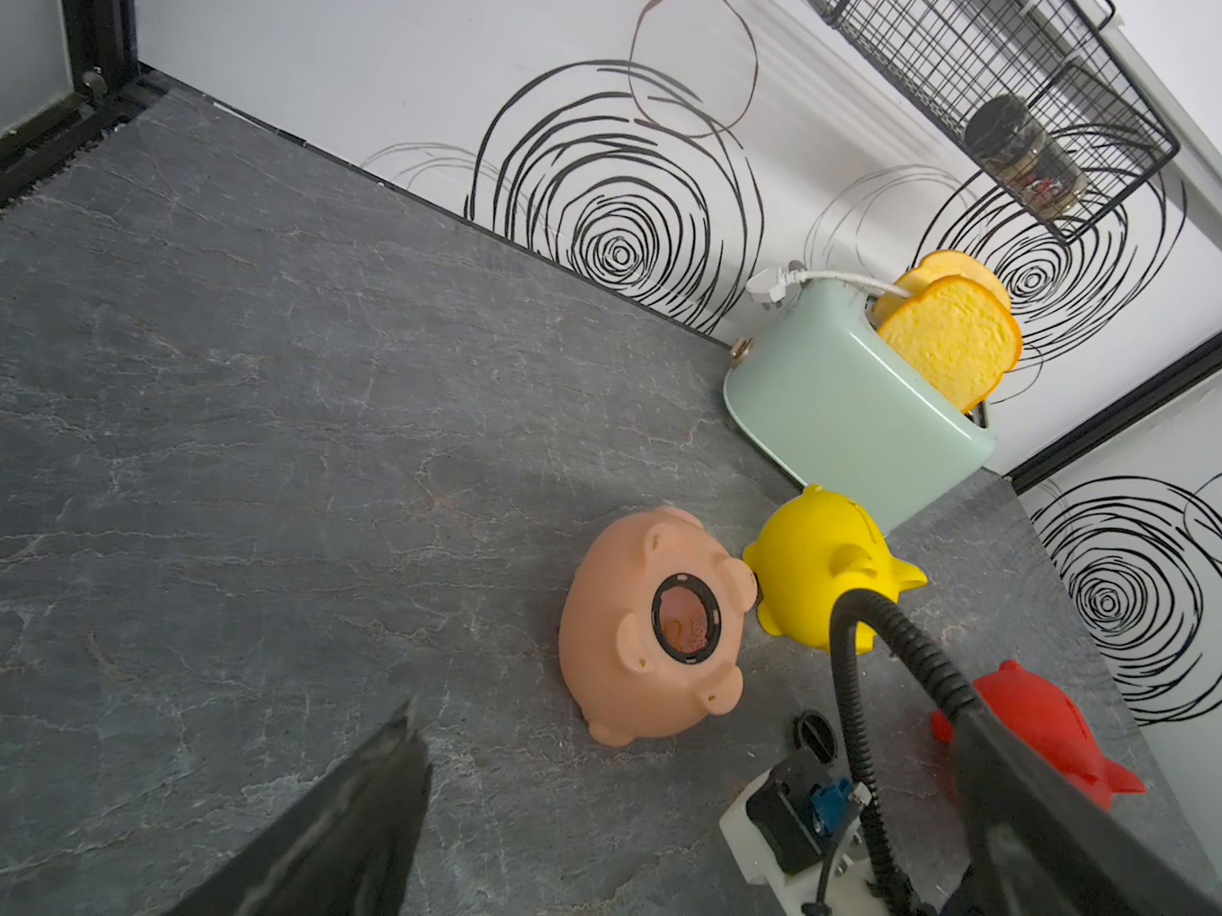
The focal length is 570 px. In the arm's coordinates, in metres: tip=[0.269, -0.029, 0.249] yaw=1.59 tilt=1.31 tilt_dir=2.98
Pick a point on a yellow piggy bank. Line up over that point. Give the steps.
Yellow piggy bank: pixel (825, 571)
Going straight down, the gripper lands at: (378, 912)
Gap right in the image ≈ 0.224 m
Gap up in the image ≈ 0.181 m
Image right, in the arm's axes = (cos(yaw), sin(yaw)) = (cos(1.59), sin(1.59)) = (-0.019, 1.000)
Image up, in the arm's axes = (-sin(yaw), cos(yaw)) = (-1.000, -0.019)
Move = gap right × image right + gap up × image up = 0.224 × (-0.019, 1.000) + 0.181 × (-1.000, -0.019) = (-0.185, 0.221) m
Target = tip + move = (0.269, -0.029) + (-0.185, 0.221) = (0.084, 0.192) m
Distance to move = √((-0.185)² + 0.221²) = 0.288 m
Lined up before the move (within 0.02 m)? 0.288 ≥ 0.02, so no
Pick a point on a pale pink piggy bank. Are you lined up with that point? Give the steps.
Pale pink piggy bank: pixel (635, 631)
Going straight down, the gripper lands at: (378, 912)
Gap right in the image ≈ 0.067 m
Gap up in the image ≈ 0.095 m
Image right, in the arm's axes = (cos(yaw), sin(yaw)) = (cos(1.59), sin(1.59)) = (-0.019, 1.000)
Image up, in the arm's axes = (-sin(yaw), cos(yaw)) = (-1.000, -0.019)
Move = gap right × image right + gap up × image up = 0.067 × (-0.019, 1.000) + 0.095 × (-1.000, -0.019) = (-0.096, 0.065) m
Target = tip + move = (0.269, -0.029) + (-0.096, 0.065) = (0.173, 0.036) m
Distance to move = √((-0.096)² + 0.065²) = 0.116 m
Lined up (within 0.02 m)? 0.116 ≥ 0.02, so no
